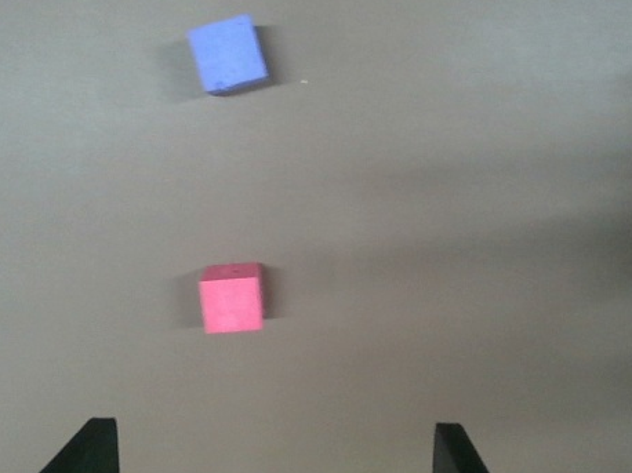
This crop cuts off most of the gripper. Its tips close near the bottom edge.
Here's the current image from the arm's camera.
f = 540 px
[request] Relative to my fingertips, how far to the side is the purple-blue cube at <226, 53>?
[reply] 7.0 cm left
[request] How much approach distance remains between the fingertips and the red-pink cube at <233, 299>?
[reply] 40.2 cm
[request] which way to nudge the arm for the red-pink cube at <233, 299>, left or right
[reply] Left
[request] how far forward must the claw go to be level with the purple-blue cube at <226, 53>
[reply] 36.6 cm
